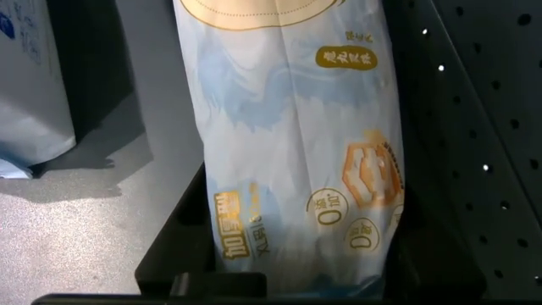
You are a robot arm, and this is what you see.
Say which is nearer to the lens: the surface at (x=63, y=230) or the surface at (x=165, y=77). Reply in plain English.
I'd say the surface at (x=63, y=230).
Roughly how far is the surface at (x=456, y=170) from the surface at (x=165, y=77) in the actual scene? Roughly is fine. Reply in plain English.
That's roughly 0.22 m.
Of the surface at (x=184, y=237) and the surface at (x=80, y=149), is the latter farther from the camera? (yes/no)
yes
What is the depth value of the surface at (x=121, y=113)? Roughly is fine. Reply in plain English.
That's 0.17 m.
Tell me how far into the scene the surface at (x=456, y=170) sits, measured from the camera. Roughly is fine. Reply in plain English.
The surface at (x=456, y=170) sits about 0.21 m away.
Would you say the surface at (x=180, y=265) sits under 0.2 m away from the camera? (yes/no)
yes
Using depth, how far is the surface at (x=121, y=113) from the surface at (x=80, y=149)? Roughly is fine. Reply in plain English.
Estimated: 0.03 m.
